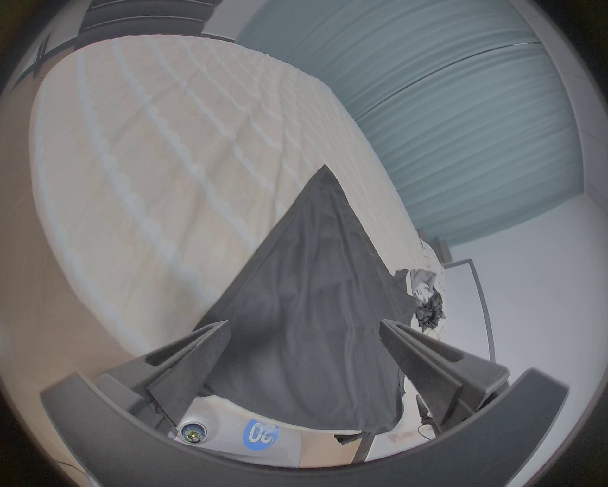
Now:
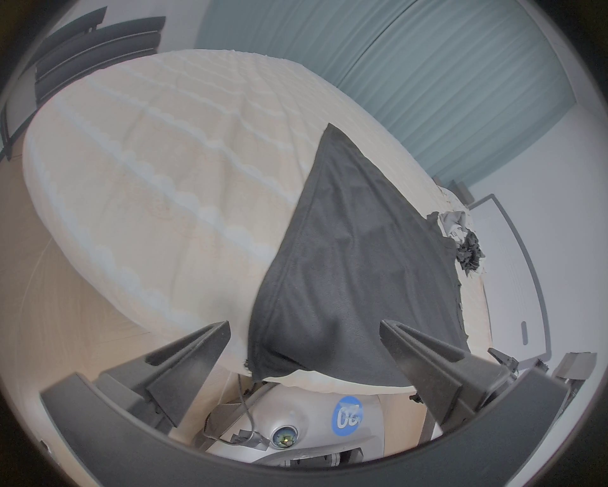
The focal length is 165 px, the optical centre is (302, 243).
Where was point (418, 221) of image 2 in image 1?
[382, 277]
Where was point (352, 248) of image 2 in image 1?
[296, 304]
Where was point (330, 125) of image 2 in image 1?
[324, 166]
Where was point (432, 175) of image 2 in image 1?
[418, 227]
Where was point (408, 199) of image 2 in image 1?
[381, 253]
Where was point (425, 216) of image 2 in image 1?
[393, 272]
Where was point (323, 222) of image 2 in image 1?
[274, 275]
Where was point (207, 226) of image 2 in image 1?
[164, 260]
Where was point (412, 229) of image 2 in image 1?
[372, 287]
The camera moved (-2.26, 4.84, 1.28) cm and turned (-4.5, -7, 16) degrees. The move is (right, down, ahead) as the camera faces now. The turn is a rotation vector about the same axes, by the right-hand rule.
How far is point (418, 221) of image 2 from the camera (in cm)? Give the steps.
Match in image 1: (382, 277)
Lens distortion: too large to triangulate
Depth by eye: about 36.7 cm
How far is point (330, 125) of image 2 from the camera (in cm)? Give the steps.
Match in image 1: (324, 166)
Lens distortion: too large to triangulate
Depth by eye: about 32.0 cm
